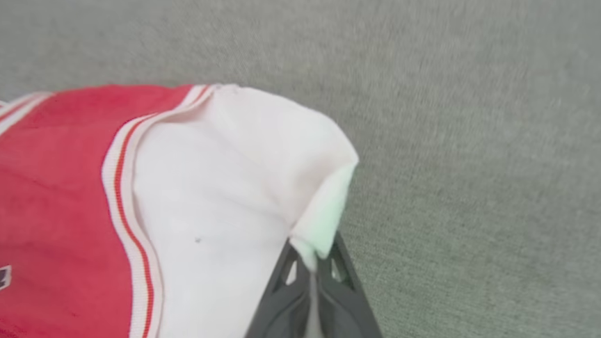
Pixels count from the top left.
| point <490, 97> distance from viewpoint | 17.6 centimeters. |
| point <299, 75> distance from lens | 19.1 centimeters. |
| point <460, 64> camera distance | 18.3 centimeters. |
